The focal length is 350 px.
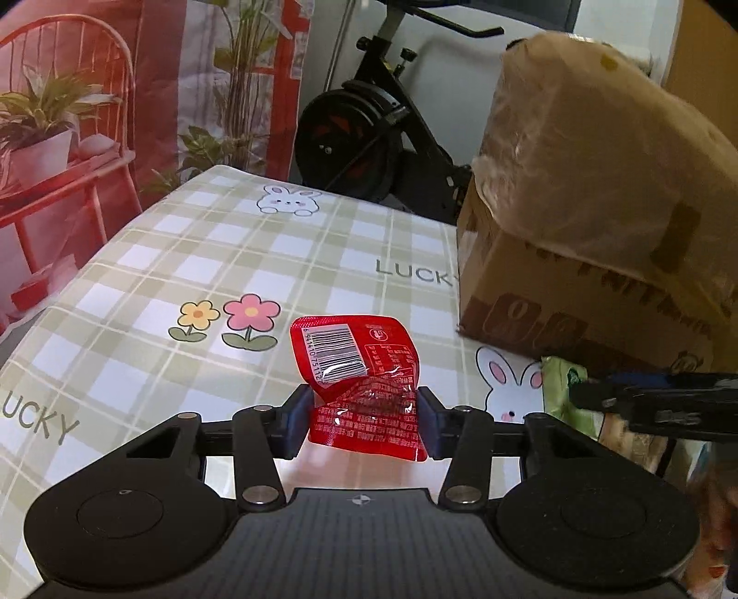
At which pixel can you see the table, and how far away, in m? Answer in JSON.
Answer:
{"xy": [194, 258], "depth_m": 0.290}

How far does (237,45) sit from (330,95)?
544 millimetres

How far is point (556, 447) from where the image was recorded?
8.0 centimetres

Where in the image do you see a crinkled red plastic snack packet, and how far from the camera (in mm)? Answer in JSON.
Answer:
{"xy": [358, 383], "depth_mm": 150}

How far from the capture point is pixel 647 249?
0.177 meters

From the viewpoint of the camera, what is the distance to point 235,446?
7.7cm

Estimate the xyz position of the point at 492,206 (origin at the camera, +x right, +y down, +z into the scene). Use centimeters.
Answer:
(8.7, -7.5, 23.0)

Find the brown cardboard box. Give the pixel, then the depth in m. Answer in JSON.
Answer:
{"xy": [581, 295], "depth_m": 0.214}

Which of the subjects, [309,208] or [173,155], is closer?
[309,208]

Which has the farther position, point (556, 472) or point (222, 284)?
point (222, 284)

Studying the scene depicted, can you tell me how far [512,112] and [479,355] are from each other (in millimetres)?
192

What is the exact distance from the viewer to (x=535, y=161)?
0.171m

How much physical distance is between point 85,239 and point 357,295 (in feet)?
2.372

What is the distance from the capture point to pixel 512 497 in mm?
57

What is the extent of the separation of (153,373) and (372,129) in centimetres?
111.7

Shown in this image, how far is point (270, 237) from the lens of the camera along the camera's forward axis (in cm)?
33.2

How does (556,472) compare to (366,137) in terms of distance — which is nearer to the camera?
(556,472)

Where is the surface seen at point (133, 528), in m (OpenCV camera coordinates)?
(-0.042, 0.039, 0.041)

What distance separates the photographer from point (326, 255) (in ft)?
1.062

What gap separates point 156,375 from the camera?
0.642 feet
